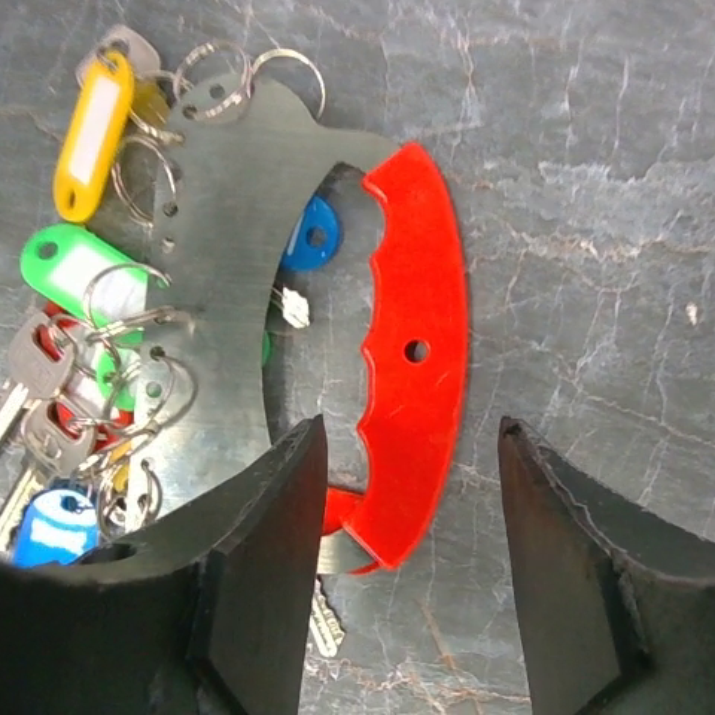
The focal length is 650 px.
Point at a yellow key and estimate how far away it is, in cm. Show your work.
Location: (100, 115)
Edges: (67, 221), (120, 53)
Apparent span = sqrt((120 - 67)^2 + (221 - 53)^2) = 176 px
True span ≈ 4.9 cm
Depth = focal length * true span / apparent span = 650 * 4.9 / 176 = 18.1 cm
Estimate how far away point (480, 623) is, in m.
0.18
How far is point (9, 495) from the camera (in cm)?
18.7
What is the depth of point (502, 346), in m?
0.18
